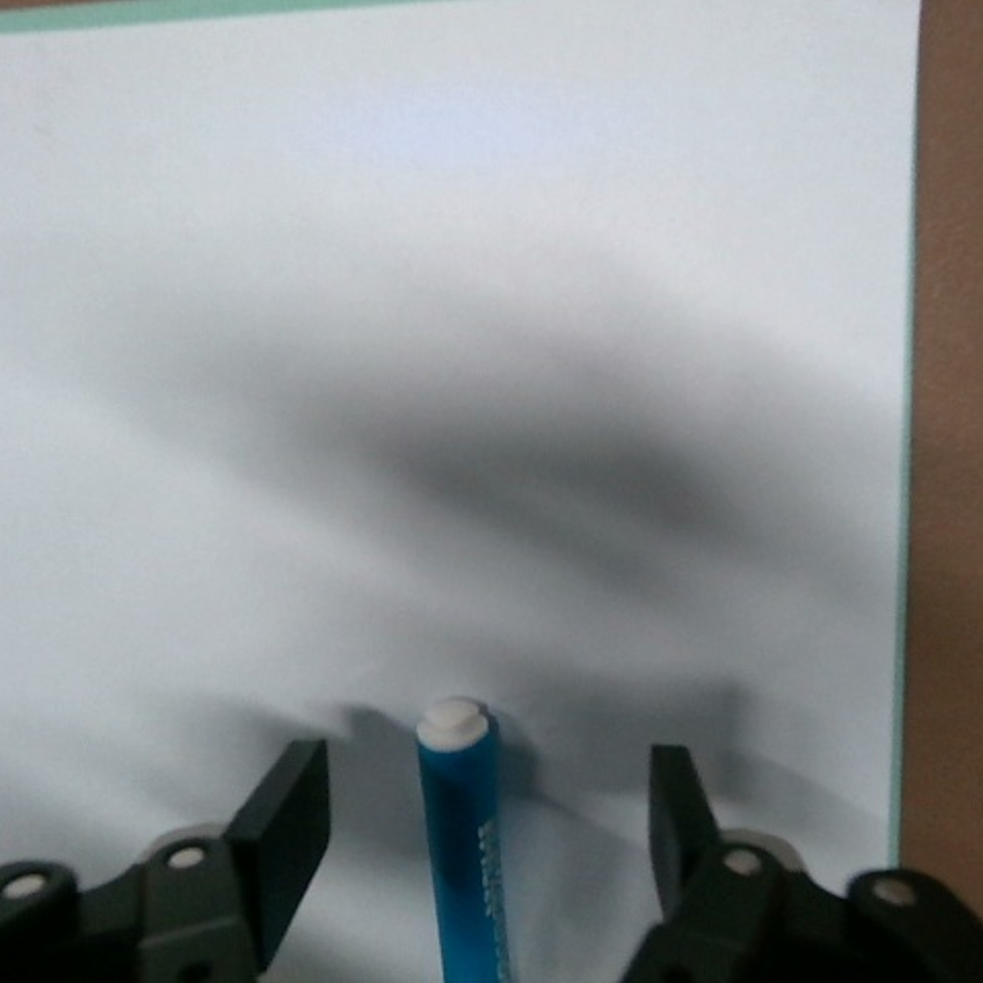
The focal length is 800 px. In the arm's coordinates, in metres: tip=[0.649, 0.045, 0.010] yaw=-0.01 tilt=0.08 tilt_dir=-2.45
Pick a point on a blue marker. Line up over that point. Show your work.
Blue marker: at (464, 840)
Where the gripper would land: (496, 775)
Error right in the image ≈ -0.007 m
Error up in the image ≈ -0.014 m
Image right, in the arm's axes = (cos(yaw), sin(yaw)) = (cos(-0.01), sin(-0.01)) = (1.000, -0.010)
Image up, in the arm's axes = (-sin(yaw), cos(yaw)) = (0.010, 1.000)
Move = error right * image right + error up * image up = -0.007 * (1.000, -0.010) + (-0.014) * (0.010, 1.000) = (-0.007, -0.014) m
Goal = tip + move = (0.649, 0.045) + (-0.007, -0.014) = (0.642, 0.031) m
Distance to move = sqrt((-0.007)^2 + (-0.014)^2) = 0.016 m
Lined up before the move (within 0.02 m)? 0.016 < 0.02, so yes
